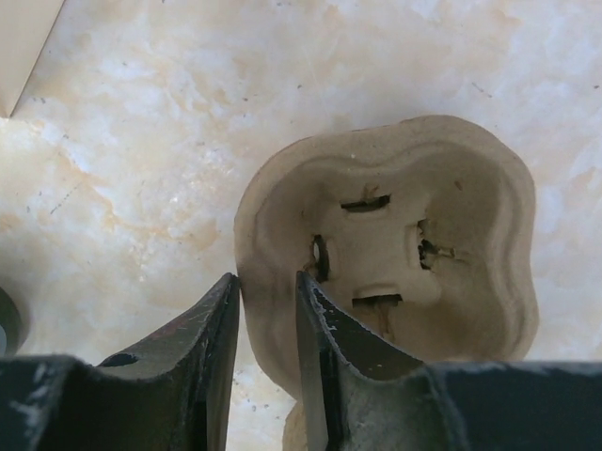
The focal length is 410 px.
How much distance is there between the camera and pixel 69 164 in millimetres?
216

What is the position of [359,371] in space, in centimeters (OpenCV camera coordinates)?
(1.0, 2.4, 6.8)

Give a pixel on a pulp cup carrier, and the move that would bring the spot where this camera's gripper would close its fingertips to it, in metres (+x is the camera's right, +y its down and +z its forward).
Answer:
(405,244), offset (0.059, -0.013, 0.036)

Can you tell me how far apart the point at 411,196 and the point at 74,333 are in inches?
7.99

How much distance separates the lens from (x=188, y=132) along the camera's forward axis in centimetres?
21.5

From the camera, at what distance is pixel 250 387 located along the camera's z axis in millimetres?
237

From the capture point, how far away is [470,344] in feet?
0.530

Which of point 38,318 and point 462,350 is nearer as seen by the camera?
point 462,350

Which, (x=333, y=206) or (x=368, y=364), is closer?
(x=368, y=364)

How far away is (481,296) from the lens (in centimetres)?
15.9

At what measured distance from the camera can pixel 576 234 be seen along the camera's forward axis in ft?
0.745

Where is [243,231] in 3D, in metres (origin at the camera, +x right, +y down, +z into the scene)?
(-0.020, 0.002, 0.142)

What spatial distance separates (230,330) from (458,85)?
6.72 inches

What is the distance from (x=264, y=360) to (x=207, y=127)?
12.7 centimetres

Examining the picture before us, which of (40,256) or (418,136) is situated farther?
(40,256)

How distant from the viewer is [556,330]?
23.5cm

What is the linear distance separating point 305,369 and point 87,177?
16.6cm

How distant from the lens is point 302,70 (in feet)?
0.692
